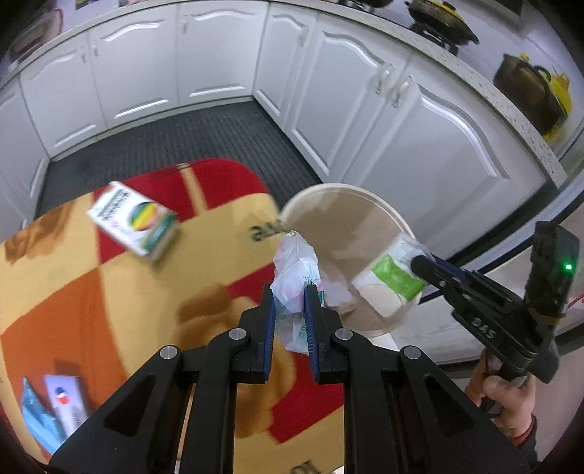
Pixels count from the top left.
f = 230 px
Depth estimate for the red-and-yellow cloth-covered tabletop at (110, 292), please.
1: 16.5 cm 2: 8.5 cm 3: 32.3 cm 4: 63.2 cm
1: 16.5 cm
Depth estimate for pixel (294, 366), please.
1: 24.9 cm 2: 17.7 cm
2: 17.7 cm
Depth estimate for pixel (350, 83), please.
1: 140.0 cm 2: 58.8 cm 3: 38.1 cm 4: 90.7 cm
2: 58.8 cm
